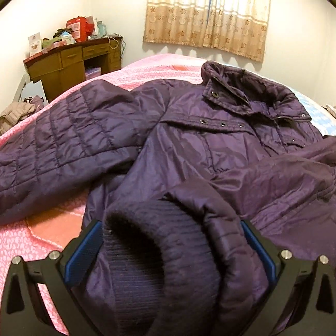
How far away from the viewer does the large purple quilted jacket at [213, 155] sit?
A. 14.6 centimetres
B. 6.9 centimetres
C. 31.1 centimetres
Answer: A
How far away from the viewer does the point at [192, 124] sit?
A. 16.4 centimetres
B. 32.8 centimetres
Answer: A
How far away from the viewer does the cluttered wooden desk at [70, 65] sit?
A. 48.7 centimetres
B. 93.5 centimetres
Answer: B
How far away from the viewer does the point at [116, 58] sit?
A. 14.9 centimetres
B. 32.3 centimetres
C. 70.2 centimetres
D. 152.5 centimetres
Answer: D
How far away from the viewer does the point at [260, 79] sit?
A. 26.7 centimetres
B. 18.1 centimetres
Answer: A
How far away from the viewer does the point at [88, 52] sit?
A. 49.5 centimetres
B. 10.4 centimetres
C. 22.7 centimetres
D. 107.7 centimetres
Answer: D
